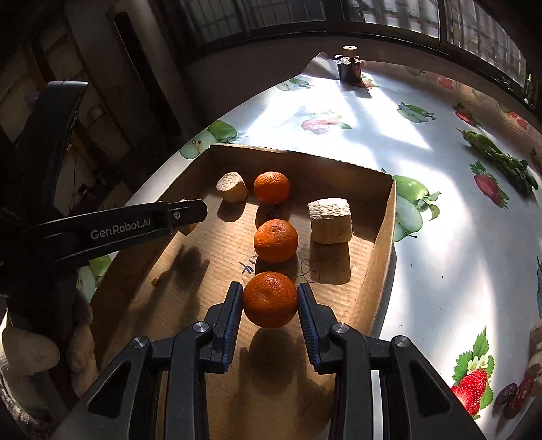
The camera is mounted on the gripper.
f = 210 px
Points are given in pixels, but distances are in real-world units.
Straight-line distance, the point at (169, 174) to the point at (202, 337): 23.5 cm.
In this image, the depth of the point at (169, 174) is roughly 24.4 cm.
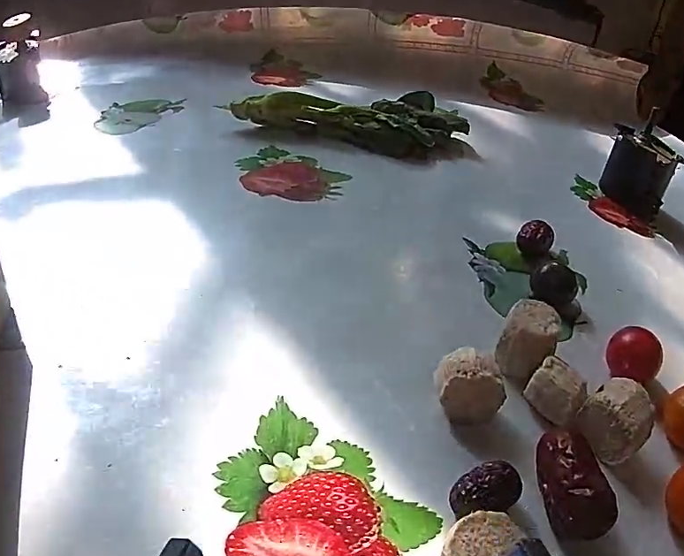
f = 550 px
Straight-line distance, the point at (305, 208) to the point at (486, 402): 17.8 cm.
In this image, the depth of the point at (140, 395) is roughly 20.6 cm.
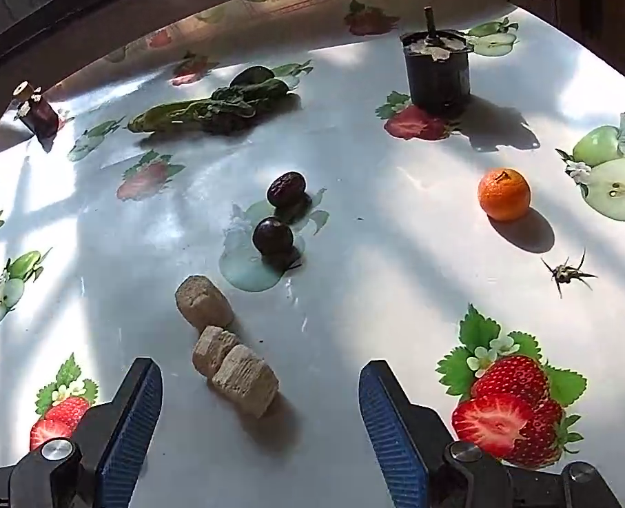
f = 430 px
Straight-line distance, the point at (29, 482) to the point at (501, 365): 20.5 cm.
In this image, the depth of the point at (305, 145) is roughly 36.2 cm.
